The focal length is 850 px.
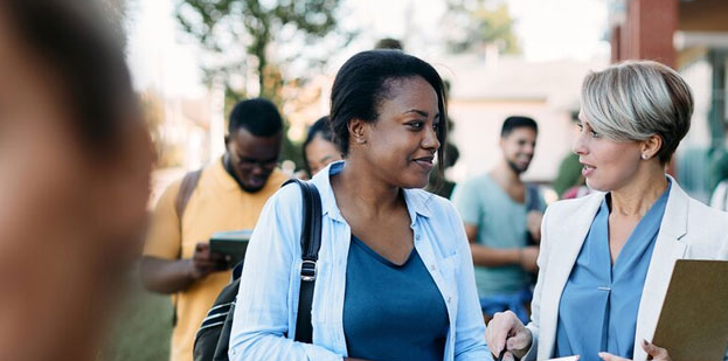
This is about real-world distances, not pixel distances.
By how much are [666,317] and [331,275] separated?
3.16ft

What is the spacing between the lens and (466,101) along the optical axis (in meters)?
44.1

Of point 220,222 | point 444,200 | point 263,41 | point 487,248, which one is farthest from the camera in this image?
point 263,41

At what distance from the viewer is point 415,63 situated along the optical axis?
276 centimetres

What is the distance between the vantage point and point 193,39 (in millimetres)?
13922

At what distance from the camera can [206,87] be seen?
1353 cm

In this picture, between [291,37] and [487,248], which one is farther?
[291,37]

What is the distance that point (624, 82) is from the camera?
275 cm

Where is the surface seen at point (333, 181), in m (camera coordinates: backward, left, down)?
(-2.75, 0.10, 0.00)

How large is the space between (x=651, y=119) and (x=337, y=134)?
3.35 ft

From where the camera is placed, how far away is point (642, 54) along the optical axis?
39.5 feet

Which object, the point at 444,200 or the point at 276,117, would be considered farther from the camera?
the point at 276,117

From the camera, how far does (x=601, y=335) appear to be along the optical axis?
268cm

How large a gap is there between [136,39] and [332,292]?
1.89m

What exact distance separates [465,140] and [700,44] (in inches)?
977

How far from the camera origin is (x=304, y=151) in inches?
208

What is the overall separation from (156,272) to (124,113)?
11.1ft

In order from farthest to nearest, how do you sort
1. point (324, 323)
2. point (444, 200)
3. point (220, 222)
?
1. point (220, 222)
2. point (444, 200)
3. point (324, 323)

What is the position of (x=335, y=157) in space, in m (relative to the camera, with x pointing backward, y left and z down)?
(-4.79, 0.16, -0.13)

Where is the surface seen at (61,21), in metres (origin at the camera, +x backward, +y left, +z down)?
(-0.57, 0.20, -0.10)

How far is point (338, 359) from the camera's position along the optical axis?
238cm

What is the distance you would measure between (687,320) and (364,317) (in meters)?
0.93
